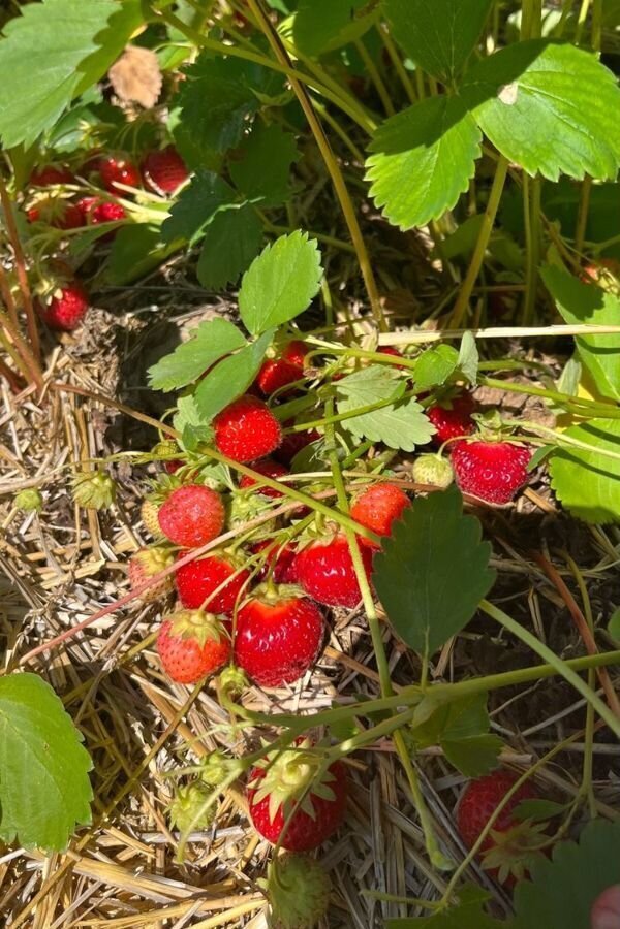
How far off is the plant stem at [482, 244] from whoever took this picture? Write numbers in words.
four hundred eighty-five millimetres
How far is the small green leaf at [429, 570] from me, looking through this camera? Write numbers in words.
three hundred ninety-six millimetres
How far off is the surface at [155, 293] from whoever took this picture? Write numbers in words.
five hundred eighty-five millimetres
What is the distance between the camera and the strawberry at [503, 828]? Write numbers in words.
four hundred twenty millimetres
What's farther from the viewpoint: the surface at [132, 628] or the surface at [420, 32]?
the surface at [132, 628]
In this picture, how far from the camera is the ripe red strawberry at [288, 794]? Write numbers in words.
four hundred ten millimetres
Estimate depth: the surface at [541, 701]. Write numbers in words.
four hundred sixty millimetres
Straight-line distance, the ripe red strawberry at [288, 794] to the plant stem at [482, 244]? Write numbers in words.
two hundred eleven millimetres
